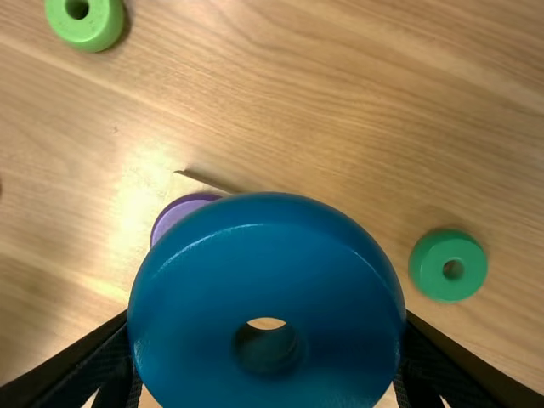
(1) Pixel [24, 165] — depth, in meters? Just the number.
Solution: 0.270
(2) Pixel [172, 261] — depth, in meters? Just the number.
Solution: 0.068
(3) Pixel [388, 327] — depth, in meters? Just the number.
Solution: 0.074
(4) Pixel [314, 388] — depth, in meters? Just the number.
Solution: 0.077
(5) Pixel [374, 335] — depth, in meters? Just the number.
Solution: 0.073
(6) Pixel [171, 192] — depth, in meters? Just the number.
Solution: 0.251
